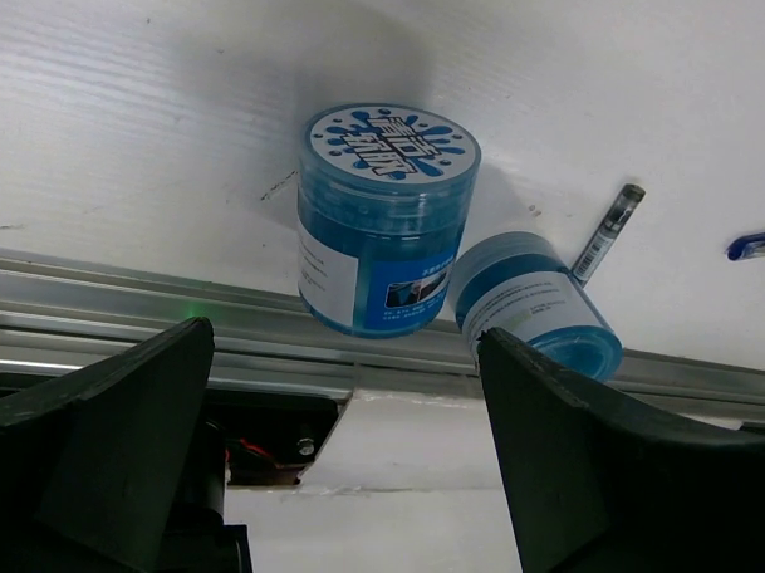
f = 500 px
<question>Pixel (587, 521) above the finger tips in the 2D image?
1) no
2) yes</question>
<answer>1</answer>
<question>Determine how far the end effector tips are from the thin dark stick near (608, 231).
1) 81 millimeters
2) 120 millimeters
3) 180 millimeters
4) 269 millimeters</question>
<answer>3</answer>
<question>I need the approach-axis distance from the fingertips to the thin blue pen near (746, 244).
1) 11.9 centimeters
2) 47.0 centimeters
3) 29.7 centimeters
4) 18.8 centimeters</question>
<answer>1</answer>
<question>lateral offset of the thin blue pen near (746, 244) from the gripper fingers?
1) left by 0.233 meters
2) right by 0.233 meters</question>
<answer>2</answer>
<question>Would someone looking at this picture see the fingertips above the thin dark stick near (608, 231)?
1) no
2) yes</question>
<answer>1</answer>
